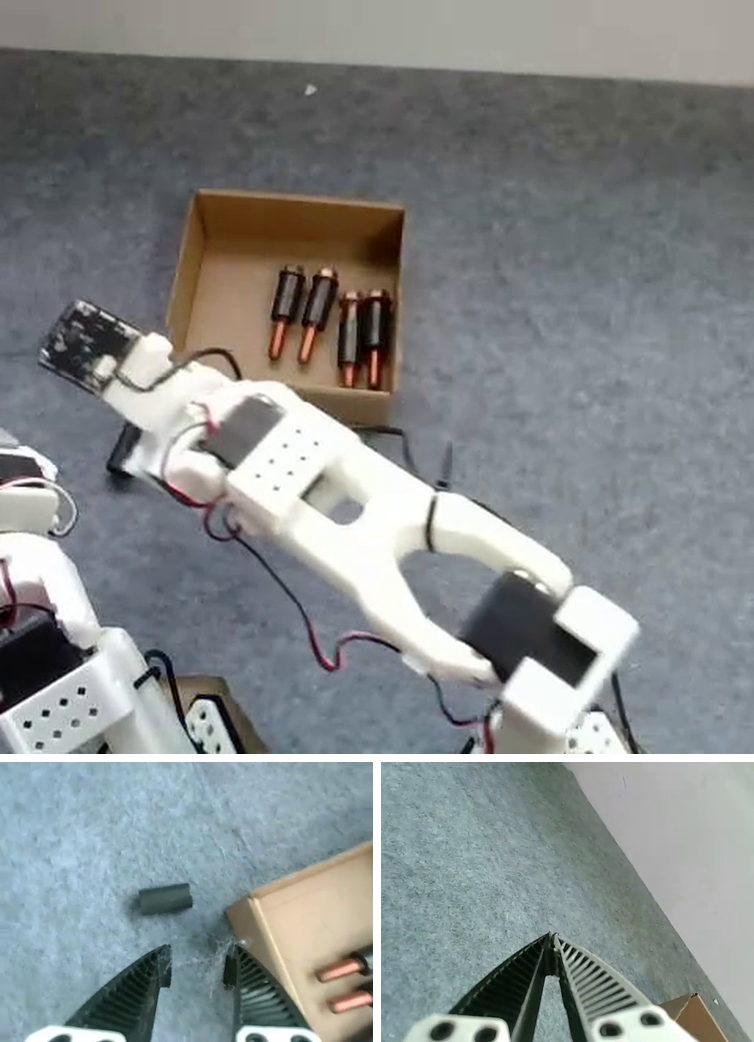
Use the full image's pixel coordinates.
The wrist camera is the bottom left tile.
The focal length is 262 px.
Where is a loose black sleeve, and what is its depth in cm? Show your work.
Pixel: (165, 898)
Opposite edges: (133, 904), (191, 896)
Span in the image = sqrt((191 - 133)^2 + (904 - 896)^2) = 59 px
Real span: about 4.1 cm
Distance from the camera = focal length * real span / span in the image = 262 * 4.1 / 59 = 18.2 cm
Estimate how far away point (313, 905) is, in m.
0.191
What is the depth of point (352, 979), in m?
0.186
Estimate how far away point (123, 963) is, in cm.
17.4
